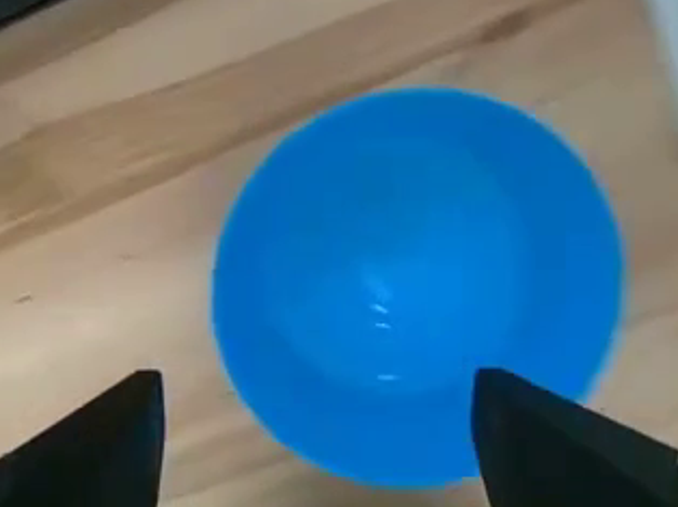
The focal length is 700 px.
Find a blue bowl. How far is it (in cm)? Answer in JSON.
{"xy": [419, 259], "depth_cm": 23.8}
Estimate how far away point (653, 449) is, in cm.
7.7
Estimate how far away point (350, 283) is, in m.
0.238
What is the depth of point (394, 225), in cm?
23.4
